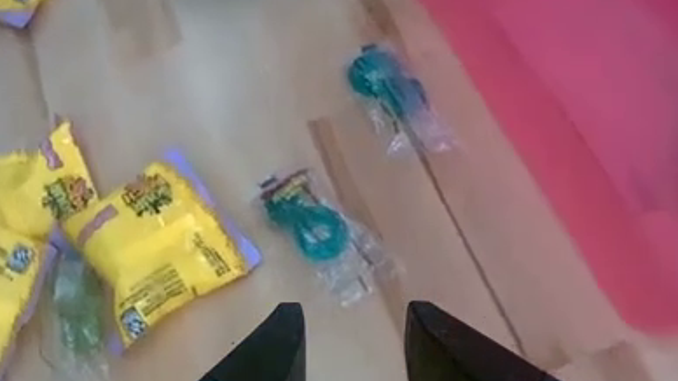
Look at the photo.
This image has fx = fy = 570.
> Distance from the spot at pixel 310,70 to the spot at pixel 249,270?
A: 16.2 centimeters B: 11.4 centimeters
B: 11.4 centimeters
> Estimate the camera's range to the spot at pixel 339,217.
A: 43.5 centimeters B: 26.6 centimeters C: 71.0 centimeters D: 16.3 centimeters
B: 26.6 centimeters
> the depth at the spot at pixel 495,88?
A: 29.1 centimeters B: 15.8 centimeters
A: 29.1 centimeters
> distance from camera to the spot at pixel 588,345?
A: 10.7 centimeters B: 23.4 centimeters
B: 23.4 centimeters
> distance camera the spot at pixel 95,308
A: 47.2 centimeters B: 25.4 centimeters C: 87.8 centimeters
B: 25.4 centimeters
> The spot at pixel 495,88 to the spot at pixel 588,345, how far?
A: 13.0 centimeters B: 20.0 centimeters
A: 13.0 centimeters
